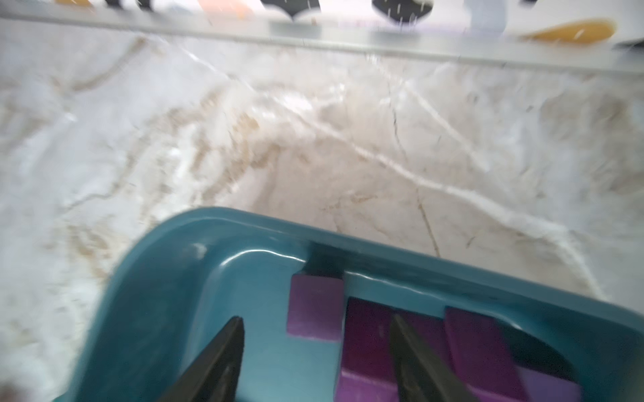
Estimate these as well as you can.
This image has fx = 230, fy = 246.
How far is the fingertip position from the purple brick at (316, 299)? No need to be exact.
0.03 metres
